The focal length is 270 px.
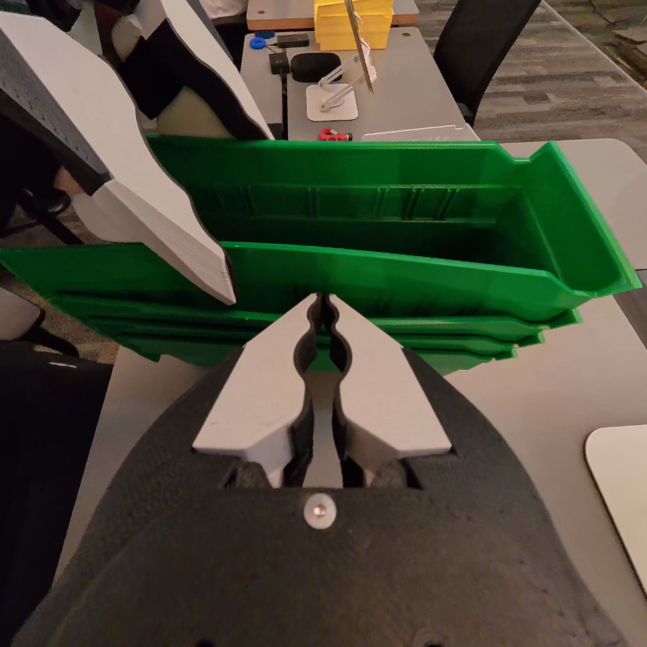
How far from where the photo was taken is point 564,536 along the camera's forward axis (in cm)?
22.3

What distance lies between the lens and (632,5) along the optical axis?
2.973 metres

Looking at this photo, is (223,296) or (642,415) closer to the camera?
(223,296)

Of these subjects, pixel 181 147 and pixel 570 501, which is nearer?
pixel 181 147

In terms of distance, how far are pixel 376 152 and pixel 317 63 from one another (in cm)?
117.4

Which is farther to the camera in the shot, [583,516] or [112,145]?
[583,516]

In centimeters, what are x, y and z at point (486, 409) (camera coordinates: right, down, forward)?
(16.2, 8.5, 26.9)

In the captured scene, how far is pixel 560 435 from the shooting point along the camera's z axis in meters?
0.258

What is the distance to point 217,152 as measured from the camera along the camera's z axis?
6.53 inches

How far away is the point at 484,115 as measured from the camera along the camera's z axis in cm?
210.2

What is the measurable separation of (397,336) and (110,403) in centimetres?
29.3

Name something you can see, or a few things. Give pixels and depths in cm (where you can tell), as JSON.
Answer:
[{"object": "black chair", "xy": [472, 52], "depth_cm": 105.1}, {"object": "black case", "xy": [315, 66], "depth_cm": 97.7}, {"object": "grey table", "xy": [525, 455]}, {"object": "white stand", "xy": [332, 101], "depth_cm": 88.3}, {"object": "top bin", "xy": [385, 168], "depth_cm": 17.1}]

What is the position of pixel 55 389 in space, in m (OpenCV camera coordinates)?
(-0.340, 0.083, 0.344)

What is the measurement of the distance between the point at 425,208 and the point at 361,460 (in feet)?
0.596

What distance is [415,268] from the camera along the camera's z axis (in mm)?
124

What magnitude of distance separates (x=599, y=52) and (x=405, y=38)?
2.929 metres

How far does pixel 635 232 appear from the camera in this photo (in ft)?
1.219

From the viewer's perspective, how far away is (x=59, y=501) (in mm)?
274
